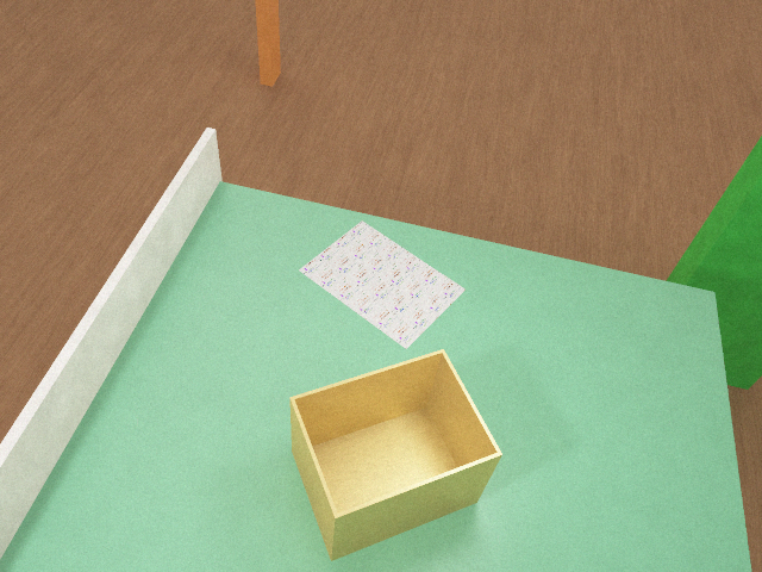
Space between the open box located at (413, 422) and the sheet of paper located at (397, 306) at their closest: 0.130 metres
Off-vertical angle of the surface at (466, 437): 0 deg
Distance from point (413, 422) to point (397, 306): 0.270 metres
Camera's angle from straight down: 40 deg
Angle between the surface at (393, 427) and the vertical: 89 deg
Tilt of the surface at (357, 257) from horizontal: 0 deg
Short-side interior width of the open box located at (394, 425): 0.189 metres
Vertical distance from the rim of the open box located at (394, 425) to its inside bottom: 0.184 metres
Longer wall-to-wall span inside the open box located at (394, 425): 0.255 metres
